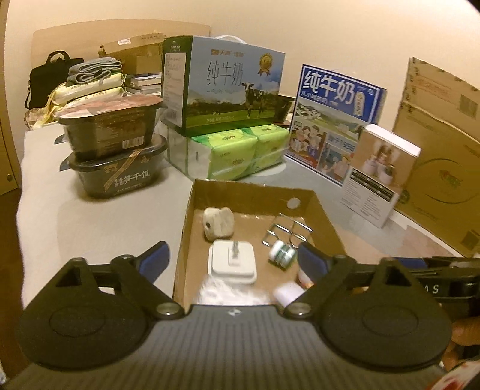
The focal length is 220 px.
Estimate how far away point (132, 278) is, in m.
0.075
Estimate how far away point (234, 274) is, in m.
0.262
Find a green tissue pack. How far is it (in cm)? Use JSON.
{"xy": [240, 153], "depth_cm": 45.2}
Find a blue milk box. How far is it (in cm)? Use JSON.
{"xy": [335, 119], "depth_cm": 50.0}
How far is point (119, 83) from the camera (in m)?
0.831
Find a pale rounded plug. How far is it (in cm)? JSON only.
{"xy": [216, 223], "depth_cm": 31.6}
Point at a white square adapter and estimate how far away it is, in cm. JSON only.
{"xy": [233, 263], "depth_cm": 26.9}
